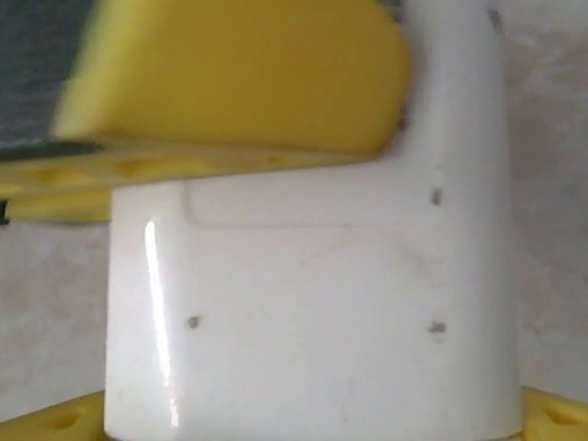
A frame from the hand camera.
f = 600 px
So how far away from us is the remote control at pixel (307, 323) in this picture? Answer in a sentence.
The camera is 7.4 cm from the remote control at pixel (307, 323).

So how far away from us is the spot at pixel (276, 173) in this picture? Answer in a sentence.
The camera is 7.5 cm from the spot at pixel (276, 173).

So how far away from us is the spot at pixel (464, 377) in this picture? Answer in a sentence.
The camera is 7.3 cm from the spot at pixel (464, 377).

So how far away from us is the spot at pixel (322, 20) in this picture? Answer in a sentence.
The camera is 6.3 cm from the spot at pixel (322, 20).

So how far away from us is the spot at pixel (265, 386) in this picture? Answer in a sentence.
The camera is 7.4 cm from the spot at pixel (265, 386).

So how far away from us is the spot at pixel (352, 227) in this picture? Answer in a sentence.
The camera is 7.4 cm from the spot at pixel (352, 227).

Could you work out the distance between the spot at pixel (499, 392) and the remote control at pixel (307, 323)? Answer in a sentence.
It comes to 2.5 cm.

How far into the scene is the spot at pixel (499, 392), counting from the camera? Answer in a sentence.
The spot at pixel (499, 392) sits about 7.4 cm away.

